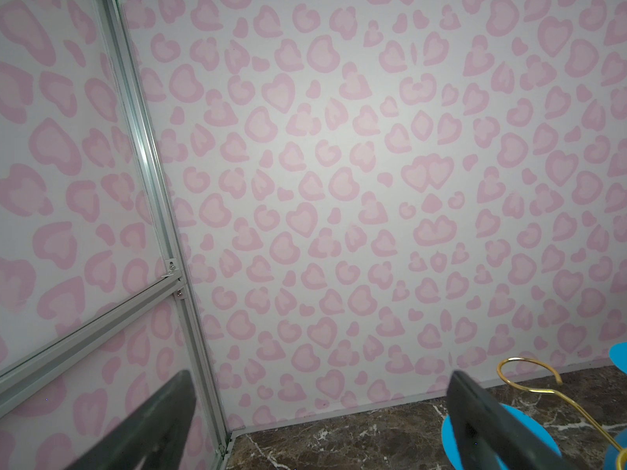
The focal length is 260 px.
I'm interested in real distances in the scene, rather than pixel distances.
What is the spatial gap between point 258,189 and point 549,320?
0.769 m

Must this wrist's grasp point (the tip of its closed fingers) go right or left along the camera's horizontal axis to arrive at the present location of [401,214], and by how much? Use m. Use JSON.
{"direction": "right", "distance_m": 0.204}

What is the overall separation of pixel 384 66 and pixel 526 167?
0.390 m

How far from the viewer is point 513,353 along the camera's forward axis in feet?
2.140

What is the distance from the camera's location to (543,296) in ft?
2.076

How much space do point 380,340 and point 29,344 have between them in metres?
0.615

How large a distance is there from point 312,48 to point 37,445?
0.728m

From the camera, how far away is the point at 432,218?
24.16 inches

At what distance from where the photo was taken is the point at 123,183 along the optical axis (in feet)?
1.671

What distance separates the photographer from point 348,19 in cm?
55.9

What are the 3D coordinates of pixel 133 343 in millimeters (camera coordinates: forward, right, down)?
(469, -316, 179)

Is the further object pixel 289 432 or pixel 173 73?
pixel 289 432

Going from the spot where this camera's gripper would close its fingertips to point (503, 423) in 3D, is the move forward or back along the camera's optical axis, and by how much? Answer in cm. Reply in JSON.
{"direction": "back", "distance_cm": 2.8}

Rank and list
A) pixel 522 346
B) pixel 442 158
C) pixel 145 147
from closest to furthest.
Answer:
pixel 145 147 < pixel 442 158 < pixel 522 346

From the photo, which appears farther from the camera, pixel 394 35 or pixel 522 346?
pixel 522 346

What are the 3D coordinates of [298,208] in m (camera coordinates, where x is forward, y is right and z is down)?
(0.611, -0.035, -0.057)

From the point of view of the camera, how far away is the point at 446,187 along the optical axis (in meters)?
0.605

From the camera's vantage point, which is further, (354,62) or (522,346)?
(522,346)

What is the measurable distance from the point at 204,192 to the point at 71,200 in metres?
0.235

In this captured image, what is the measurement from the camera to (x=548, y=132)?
1.920 ft

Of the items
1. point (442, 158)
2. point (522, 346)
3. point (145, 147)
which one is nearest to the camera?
point (145, 147)

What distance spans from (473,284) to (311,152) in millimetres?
490

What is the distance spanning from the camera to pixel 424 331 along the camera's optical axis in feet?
2.122

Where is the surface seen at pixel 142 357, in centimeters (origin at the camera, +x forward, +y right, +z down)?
(48.4, -31.1, 20.8)

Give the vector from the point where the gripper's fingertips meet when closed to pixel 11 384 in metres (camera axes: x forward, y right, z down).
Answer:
(0.169, -0.299, 0.087)

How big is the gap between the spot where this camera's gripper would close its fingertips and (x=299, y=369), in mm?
627

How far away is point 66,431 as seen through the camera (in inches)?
13.32
